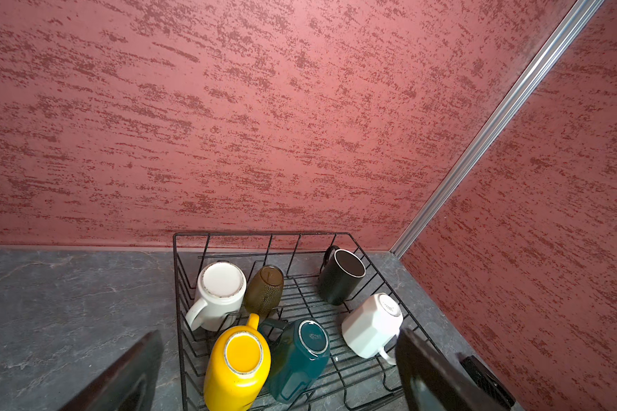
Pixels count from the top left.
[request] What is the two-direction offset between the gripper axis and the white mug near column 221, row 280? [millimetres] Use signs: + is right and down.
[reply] -93, 197
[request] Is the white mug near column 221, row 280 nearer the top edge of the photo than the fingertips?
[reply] yes
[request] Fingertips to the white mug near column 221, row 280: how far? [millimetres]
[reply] 331
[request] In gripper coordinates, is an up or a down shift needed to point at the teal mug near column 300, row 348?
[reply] down
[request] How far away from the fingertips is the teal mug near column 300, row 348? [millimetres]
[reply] 267
